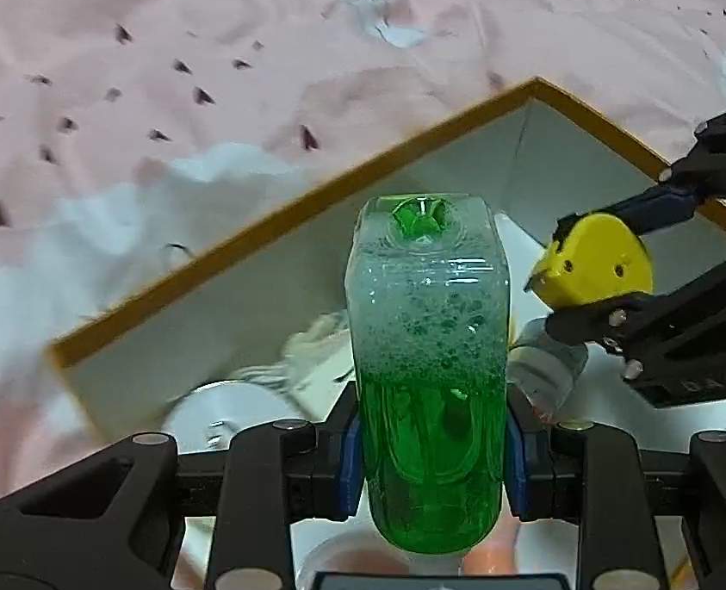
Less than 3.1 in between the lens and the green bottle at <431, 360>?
no

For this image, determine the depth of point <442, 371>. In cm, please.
The camera is 11.4 cm from point <442, 371>.

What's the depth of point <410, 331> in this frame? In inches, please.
It's about 4.4 in away.

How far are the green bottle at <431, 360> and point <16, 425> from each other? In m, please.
Close to 0.248 m.

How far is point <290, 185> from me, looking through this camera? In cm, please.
It's roughly 34.6 cm from the lens.

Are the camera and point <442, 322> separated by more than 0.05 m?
yes

